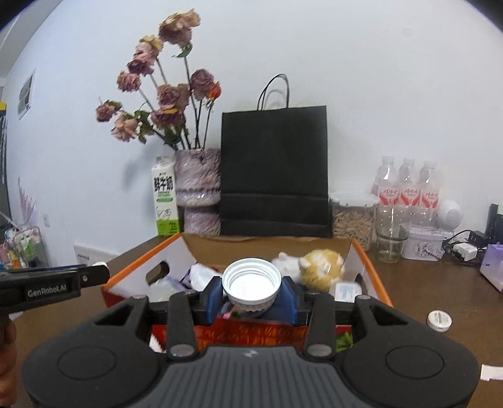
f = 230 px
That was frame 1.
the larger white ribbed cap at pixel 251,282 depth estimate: 6 inches.
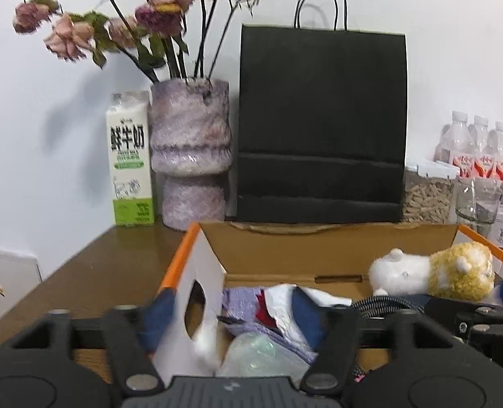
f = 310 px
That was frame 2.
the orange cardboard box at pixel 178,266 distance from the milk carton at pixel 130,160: 13 inches.
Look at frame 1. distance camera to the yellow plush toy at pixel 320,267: 11 inches.
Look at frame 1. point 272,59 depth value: 21 inches.
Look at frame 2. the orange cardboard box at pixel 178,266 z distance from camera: 9 inches.
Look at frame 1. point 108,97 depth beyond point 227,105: 5 inches.
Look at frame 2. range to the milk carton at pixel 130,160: 19 inches.
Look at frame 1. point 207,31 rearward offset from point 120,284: 11 inches.
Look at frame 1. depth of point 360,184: 23 inches.
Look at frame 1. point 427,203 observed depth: 19 inches.
